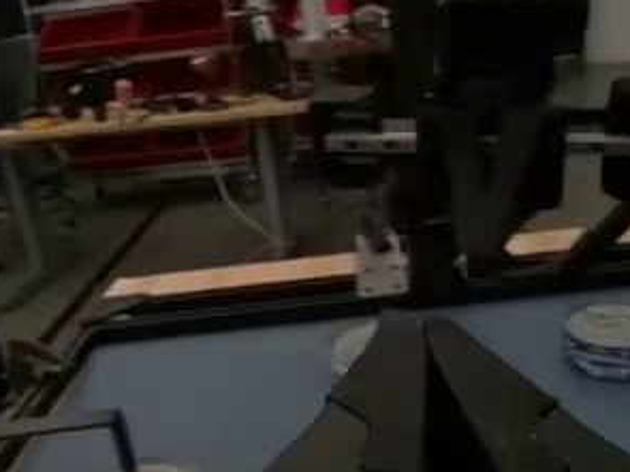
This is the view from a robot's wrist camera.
<question>Between point (124, 321) and point (227, 65), which is further from where the shot was taken?</question>
<answer>point (227, 65)</answer>
<question>Guess how far point (349, 317) is from the lens. [cm]</question>
<answer>71.6 cm</answer>
<question>i need the depth for point (494, 317)
[cm]</question>
<answer>67.1 cm</answer>
<question>What's the camera's distance to point (308, 404) in cm?</question>
<answer>57.7 cm</answer>
<question>is the camera less than 760 cm away from point (58, 178)</question>
<answer>yep</answer>
